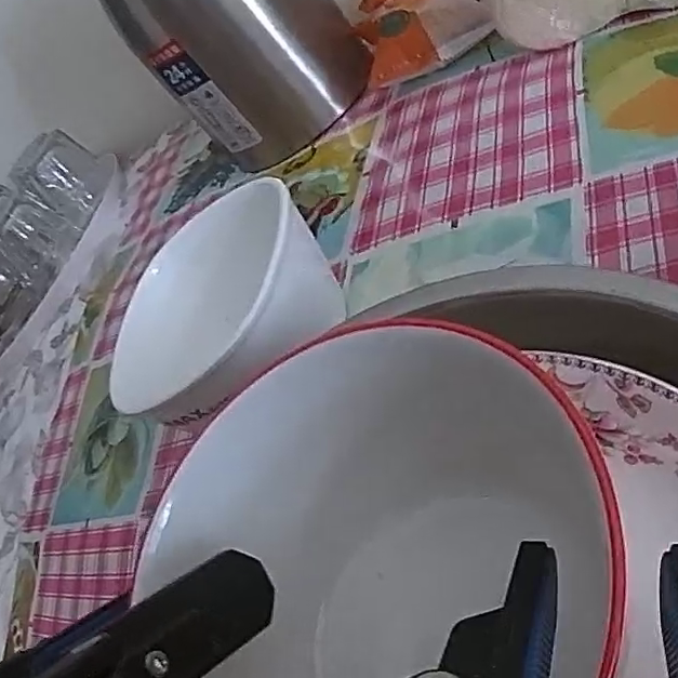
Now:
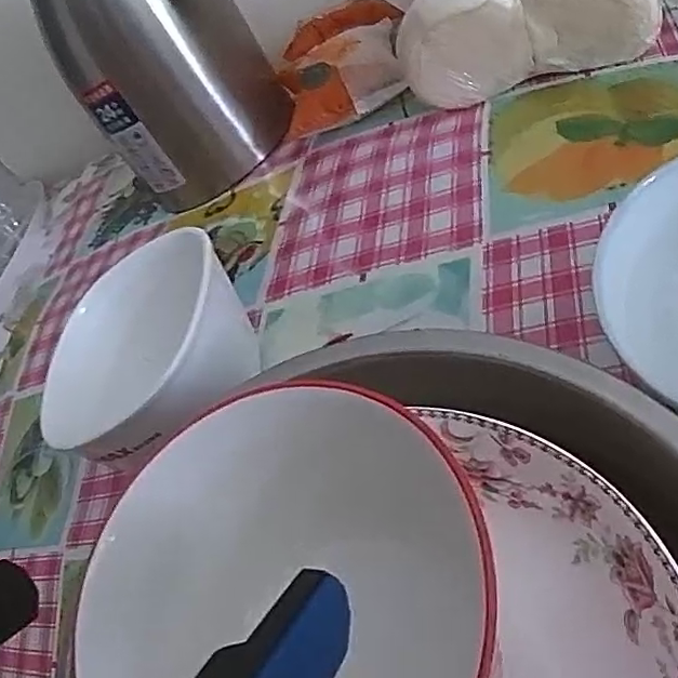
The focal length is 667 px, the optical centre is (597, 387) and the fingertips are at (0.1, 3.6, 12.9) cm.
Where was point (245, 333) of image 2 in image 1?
[329, 286]
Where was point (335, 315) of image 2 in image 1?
[426, 263]
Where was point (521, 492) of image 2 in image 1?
[640, 445]
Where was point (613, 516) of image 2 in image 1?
out of view
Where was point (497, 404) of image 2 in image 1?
[612, 347]
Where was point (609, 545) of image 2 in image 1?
out of view
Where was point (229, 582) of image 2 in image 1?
[310, 550]
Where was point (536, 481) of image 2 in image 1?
[658, 432]
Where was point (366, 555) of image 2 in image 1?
[467, 519]
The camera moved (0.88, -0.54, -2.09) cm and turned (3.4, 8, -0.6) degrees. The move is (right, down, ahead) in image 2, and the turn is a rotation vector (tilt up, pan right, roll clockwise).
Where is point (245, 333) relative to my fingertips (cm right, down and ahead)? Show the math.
In image 1: (329, 286)
Lens distortion: too large to triangulate
Depth: about 26.5 cm
Right of the camera: about -15.6 cm
Down from the camera: about -2.4 cm
Offset = (right, down, depth) - fingertips = (-15.6, -2.4, 26.5) - (0.1, 3.6, 12.9) = (-15.7, -6.0, 13.6) cm
Between the fingers? no
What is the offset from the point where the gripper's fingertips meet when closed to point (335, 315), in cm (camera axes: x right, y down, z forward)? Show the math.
In image 1: (426, 263)
Lens distortion: significant, but it mostly cancels in the depth
Corrected for the turn = (426, 263) rotated by (-3.4, -8, 0.6) degrees = (326, 296)
Parallax in y = 296 - 315 = -19 px
Pixels from centre = 296 - 387 = -91 px
Depth = (focal length * move down - pixels from centre * move ahead) / parallax = (667 * (-0.54) - (-91) * (-2.09)) / (-19) = (-360.18 - 190.19) / (-19) = -550.37 / (-19) = 29.0 cm
Right of the camera: about -12.0 cm
Down from the camera: about -3.3 cm
Offset = (right, down, depth) - fingertips = (-12.0, -3.3, 29.0) - (0.1, 3.6, 12.9) = (-12.1, -6.9, 16.1) cm
Between the fingers? no
